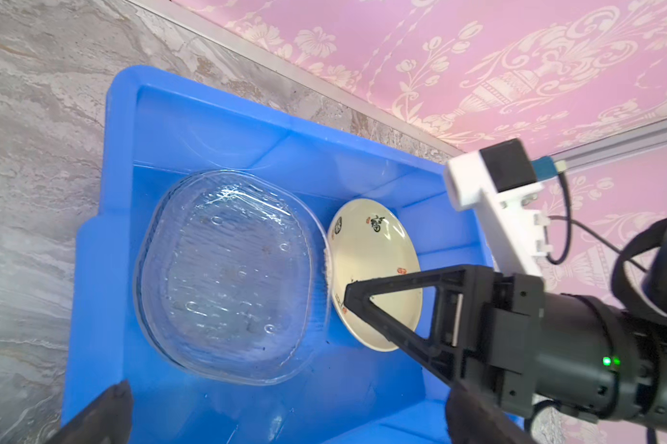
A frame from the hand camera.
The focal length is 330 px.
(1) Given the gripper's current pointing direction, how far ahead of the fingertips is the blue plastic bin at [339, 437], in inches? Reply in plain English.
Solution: Around 4.5in to go.
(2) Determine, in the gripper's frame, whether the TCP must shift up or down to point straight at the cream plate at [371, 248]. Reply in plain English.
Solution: It's down.
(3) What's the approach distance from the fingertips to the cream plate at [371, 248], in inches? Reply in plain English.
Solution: 10.0in along the approach axis.
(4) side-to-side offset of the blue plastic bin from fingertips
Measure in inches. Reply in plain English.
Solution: Looks like 1.8in to the right.
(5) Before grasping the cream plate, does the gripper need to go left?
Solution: no
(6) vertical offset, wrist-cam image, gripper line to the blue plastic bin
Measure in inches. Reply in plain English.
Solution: You need 8.2in down.
